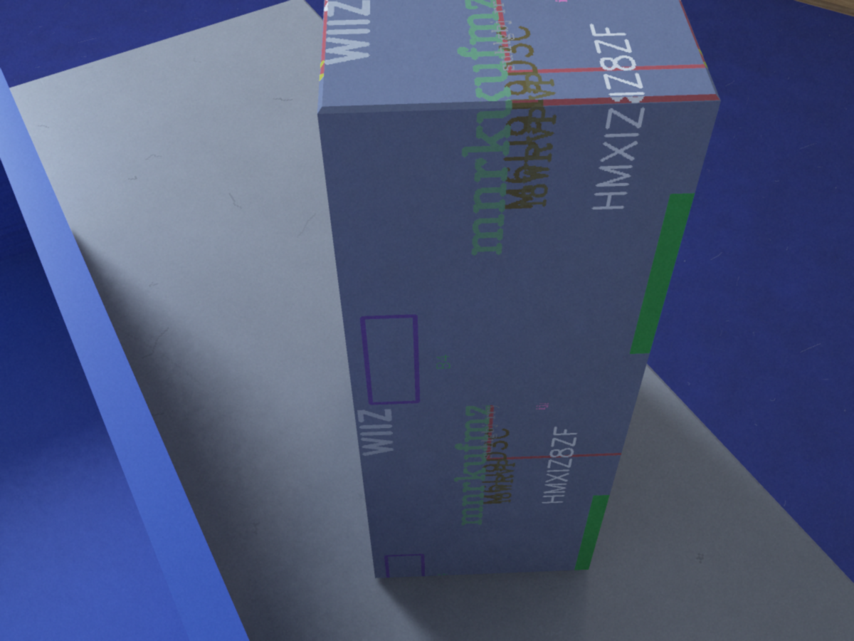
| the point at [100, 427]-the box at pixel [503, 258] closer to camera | the box at pixel [503, 258] |
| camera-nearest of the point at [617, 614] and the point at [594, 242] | the point at [594, 242] |
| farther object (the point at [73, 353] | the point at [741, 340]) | the point at [741, 340] |
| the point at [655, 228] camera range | 16.7 centimeters |
